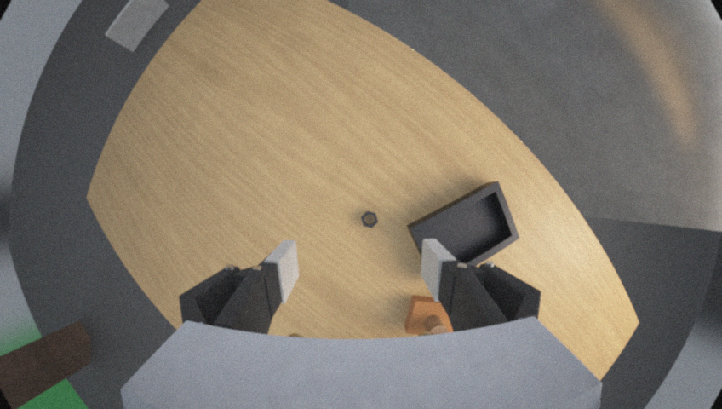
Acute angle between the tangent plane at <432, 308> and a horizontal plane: 0°
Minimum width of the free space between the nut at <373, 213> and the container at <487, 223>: 0.03 m
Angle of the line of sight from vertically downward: 2°
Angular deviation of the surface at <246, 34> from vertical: 90°
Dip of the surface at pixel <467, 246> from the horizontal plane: 0°
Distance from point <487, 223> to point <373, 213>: 0.13 m
